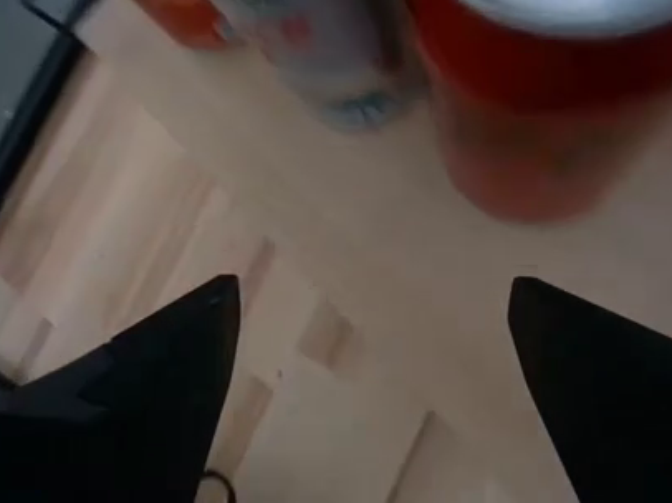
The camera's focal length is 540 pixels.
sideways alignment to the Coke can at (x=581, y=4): 3 centimeters right.
